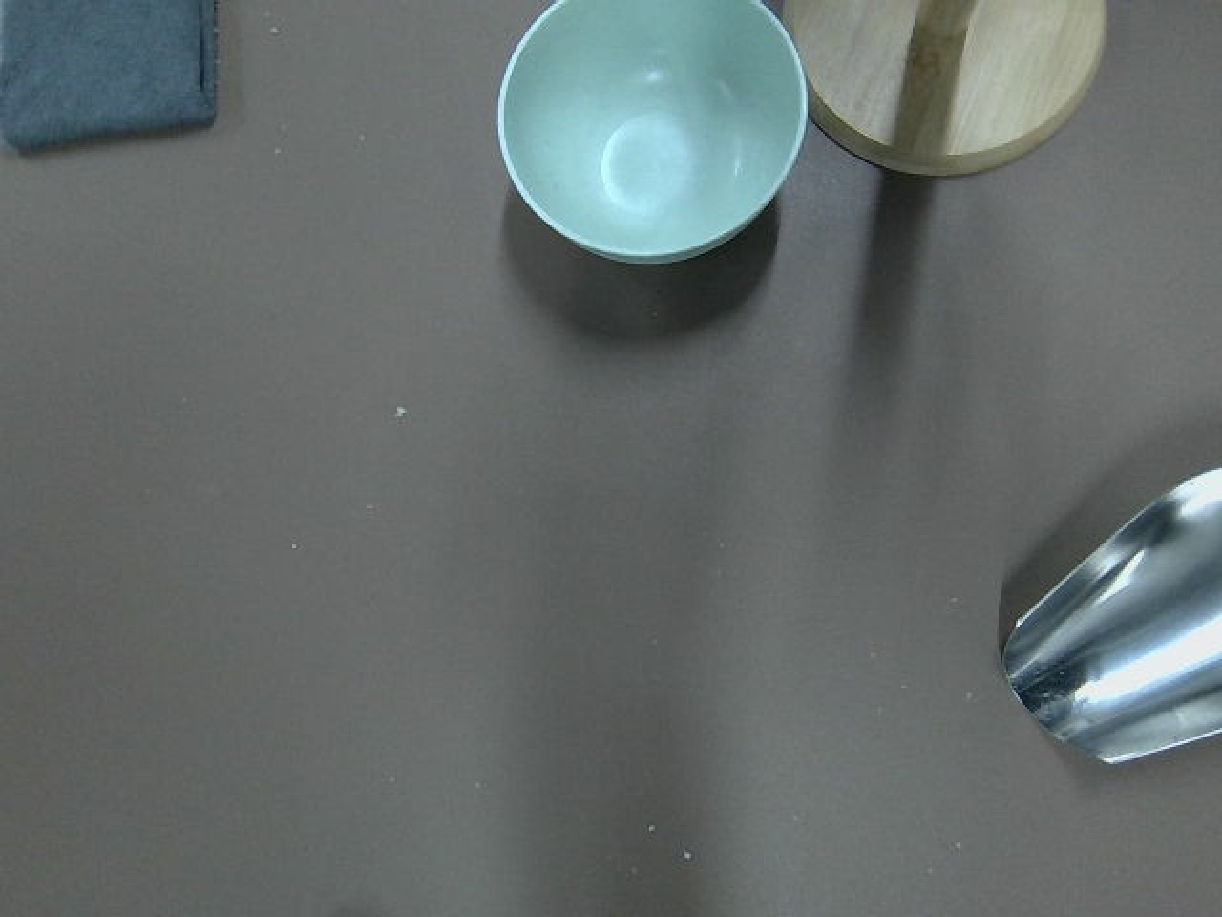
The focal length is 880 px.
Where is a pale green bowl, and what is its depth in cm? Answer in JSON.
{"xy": [652, 119], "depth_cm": 43.2}
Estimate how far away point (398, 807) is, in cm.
41.2
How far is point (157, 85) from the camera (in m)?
0.463
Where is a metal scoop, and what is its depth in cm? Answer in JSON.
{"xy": [1114, 660], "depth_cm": 37.4}
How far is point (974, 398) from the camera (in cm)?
40.6
